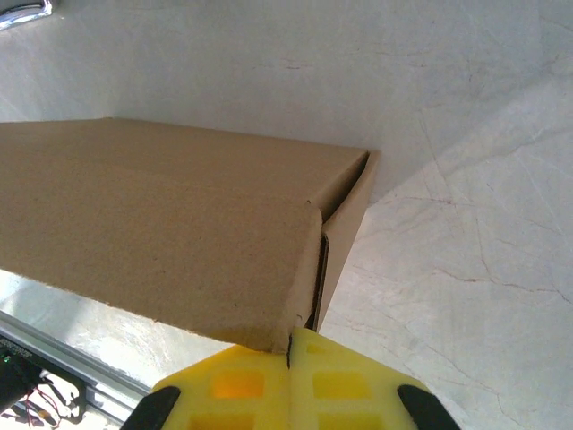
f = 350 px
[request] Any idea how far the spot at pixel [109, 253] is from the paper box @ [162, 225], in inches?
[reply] 0.6
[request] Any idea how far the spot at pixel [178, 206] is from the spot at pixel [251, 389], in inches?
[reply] 2.2
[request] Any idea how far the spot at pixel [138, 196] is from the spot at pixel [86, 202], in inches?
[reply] 0.6
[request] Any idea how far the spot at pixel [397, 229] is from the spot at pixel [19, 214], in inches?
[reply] 7.8
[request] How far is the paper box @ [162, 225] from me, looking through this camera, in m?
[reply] 0.099
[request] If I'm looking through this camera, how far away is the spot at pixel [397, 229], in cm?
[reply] 22.9
